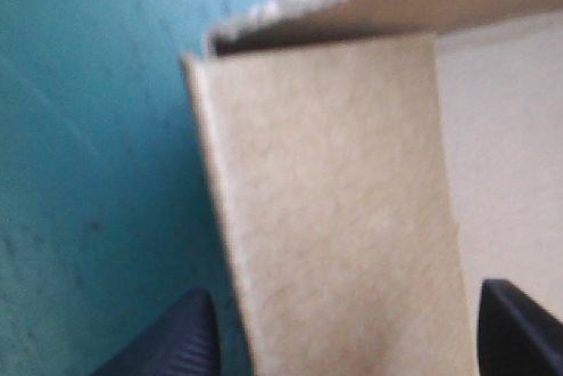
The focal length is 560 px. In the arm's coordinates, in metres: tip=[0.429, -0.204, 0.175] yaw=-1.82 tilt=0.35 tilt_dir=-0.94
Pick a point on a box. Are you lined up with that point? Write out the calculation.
Box: at (557, 49)
Going straight down, the gripper lands at: (288, 236)
Offset right in the image ≈ 0.112 m
Offset up in the image ≈ 0.070 m
Image right, in the arm's axes = (cos(yaw), sin(yaw)) = (cos(-1.82), sin(-1.82)) = (-0.247, -0.969)
Image up, in the arm's axes = (-sin(yaw), cos(yaw)) = (0.969, -0.247)
Move = offset right · image right + offset up · image up = 0.112 · (-0.247, -0.969) + 0.070 · (0.969, -0.247) = (0.040, -0.126) m
Goal = tip + move = (0.429, -0.204) + (0.040, -0.126) = (0.469, -0.330) m
Length of the move = √(0.040² + (-0.126)²) = 0.132 m
Lined up (within 0.02 m)? 0.132 ≥ 0.02, so no
